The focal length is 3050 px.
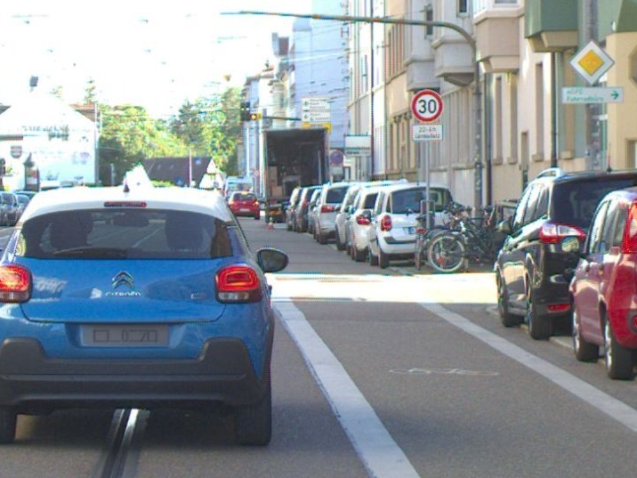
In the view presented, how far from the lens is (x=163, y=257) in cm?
1653

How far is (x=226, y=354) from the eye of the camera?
16.5 meters

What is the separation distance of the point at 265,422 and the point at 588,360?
9.70 meters

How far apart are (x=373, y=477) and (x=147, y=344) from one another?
154cm

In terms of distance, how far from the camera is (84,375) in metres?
16.4

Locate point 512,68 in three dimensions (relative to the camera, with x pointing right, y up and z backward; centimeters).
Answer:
(500, 437, -7893)

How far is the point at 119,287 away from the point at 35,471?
49.1 inches

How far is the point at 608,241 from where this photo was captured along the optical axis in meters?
26.1

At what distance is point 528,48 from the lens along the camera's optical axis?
69388 mm

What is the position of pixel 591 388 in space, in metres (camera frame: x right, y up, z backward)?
(2.04, -1.11, -22.89)

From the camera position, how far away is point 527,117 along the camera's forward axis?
75164 millimetres

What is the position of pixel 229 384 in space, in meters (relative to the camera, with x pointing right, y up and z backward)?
(-0.49, -0.79, -16.49)

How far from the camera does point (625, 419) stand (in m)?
20.0

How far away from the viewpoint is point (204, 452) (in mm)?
16994

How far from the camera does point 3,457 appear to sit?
53.7 ft
